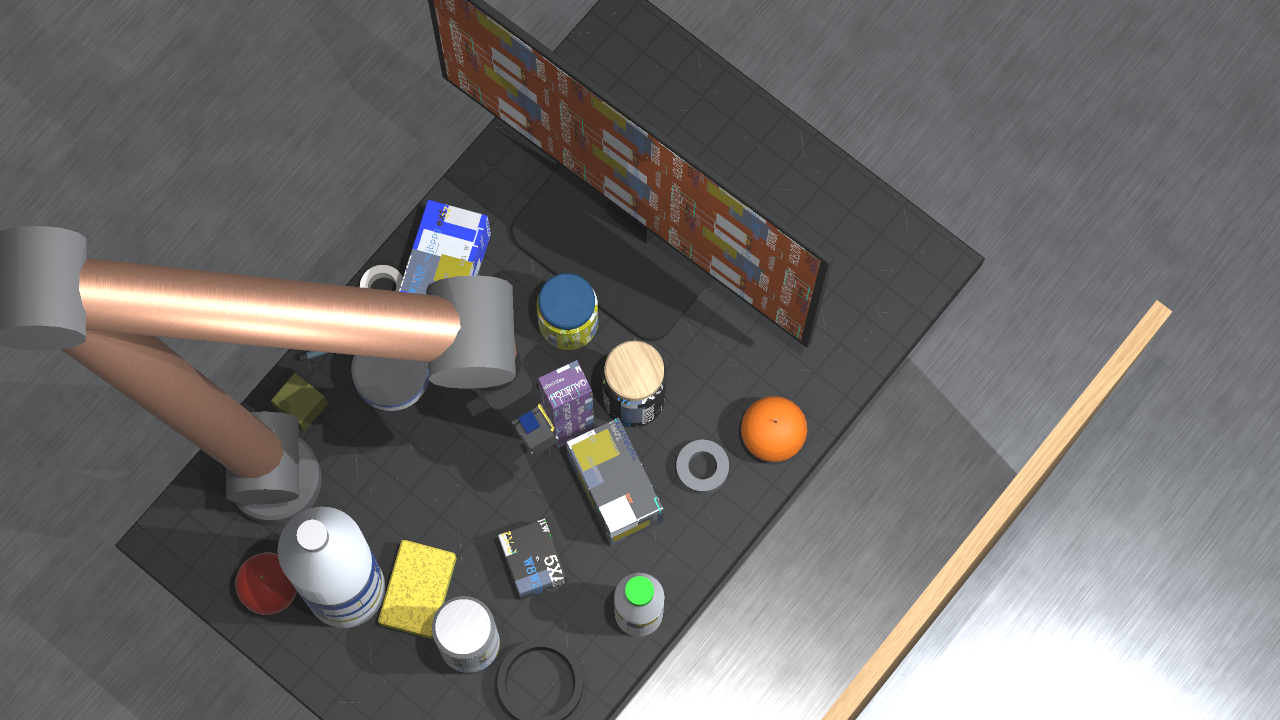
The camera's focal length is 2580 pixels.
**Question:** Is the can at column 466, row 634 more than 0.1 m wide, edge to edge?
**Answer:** No.

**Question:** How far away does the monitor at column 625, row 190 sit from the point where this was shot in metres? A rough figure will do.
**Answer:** 2.8

